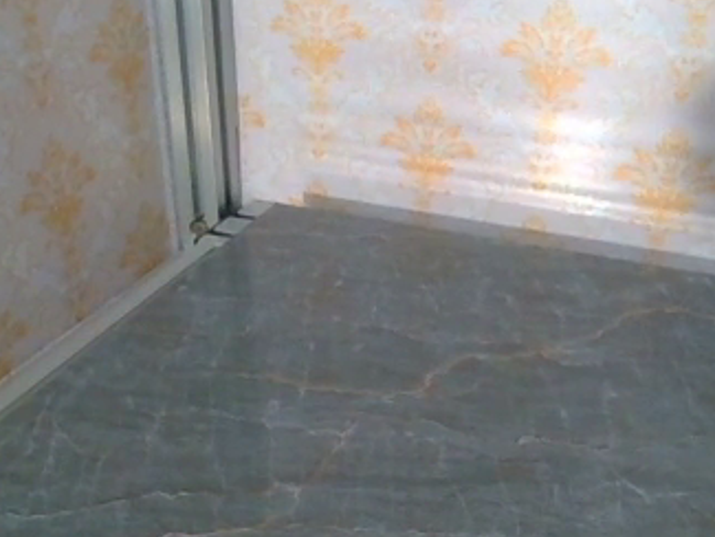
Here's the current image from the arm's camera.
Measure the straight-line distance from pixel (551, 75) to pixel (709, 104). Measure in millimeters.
Best guess: 88 millimeters.
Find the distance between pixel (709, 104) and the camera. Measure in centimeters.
Looks like 46.1 centimeters.
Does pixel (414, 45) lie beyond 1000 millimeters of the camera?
no
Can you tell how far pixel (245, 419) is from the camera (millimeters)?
Maybe 338 millimeters.
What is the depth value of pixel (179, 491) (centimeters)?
It's about 30.0 centimeters away.
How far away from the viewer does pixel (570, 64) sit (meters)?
I'd estimate 0.482 meters.
